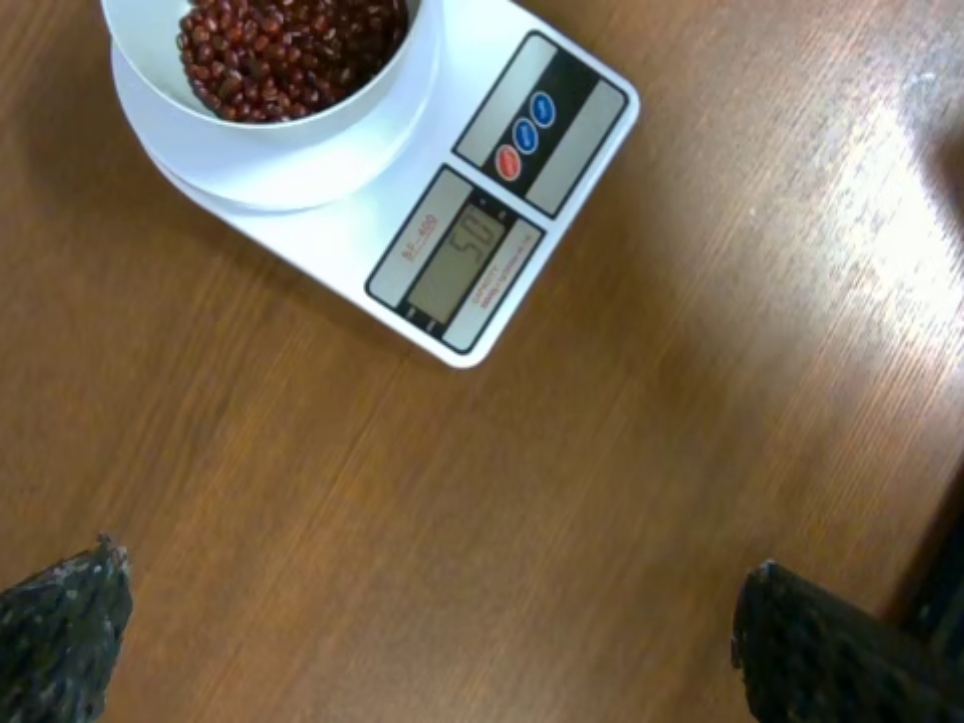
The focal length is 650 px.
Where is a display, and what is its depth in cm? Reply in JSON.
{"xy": [456, 264], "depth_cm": 29.2}
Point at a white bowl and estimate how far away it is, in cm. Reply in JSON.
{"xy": [157, 71], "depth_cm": 25.7}
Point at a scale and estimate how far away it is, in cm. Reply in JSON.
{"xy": [416, 209], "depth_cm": 29.0}
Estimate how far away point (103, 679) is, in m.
0.089
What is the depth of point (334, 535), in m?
0.305
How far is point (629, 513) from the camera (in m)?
0.302
